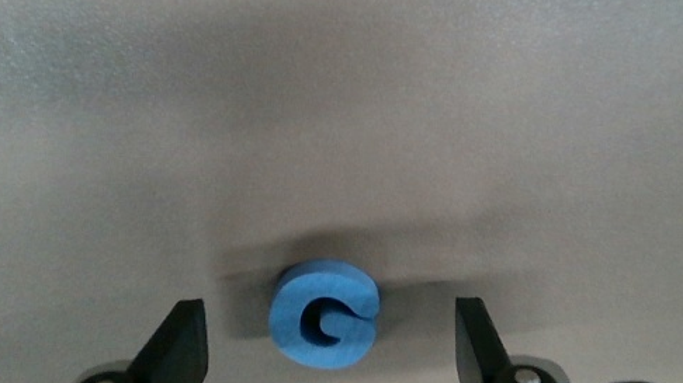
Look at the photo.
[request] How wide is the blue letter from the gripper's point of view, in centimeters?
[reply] 3.0
